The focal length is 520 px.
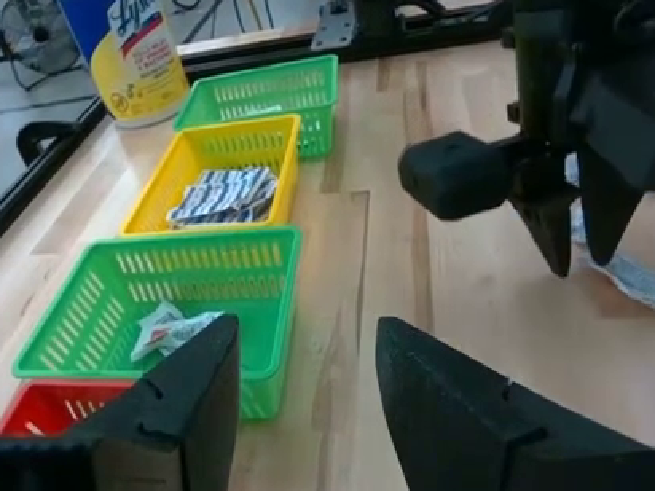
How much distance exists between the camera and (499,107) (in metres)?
0.517

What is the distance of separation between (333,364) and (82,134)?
1.612 ft

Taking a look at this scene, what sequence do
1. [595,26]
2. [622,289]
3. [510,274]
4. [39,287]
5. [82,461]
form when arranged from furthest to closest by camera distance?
[39,287] > [510,274] > [622,289] > [595,26] > [82,461]

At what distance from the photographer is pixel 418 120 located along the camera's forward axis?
0.521 metres

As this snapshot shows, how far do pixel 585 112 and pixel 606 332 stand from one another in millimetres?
124

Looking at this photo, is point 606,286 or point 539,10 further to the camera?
point 606,286

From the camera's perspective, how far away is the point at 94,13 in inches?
21.27

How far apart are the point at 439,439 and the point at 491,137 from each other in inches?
17.14

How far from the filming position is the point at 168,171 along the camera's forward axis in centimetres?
42.3

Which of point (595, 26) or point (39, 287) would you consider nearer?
point (595, 26)

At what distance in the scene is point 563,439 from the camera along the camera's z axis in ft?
0.206

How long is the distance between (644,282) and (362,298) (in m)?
0.161

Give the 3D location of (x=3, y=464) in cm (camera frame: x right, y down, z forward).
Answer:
(-2.2, 1.5, 3.3)

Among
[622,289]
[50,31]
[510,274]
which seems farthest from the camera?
[50,31]

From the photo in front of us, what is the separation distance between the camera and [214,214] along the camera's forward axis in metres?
0.392

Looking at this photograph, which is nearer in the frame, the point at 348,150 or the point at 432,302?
the point at 432,302

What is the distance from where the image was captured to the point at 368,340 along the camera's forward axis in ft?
1.056

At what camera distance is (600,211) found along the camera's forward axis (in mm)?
312

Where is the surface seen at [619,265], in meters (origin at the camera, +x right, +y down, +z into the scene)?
(0.174, 0.012, 0.334)

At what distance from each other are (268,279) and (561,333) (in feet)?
0.577

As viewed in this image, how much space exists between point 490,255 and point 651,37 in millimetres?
155

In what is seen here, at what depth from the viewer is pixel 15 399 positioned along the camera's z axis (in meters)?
0.250

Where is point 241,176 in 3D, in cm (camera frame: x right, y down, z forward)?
(-7.4, -5.9, 43.2)
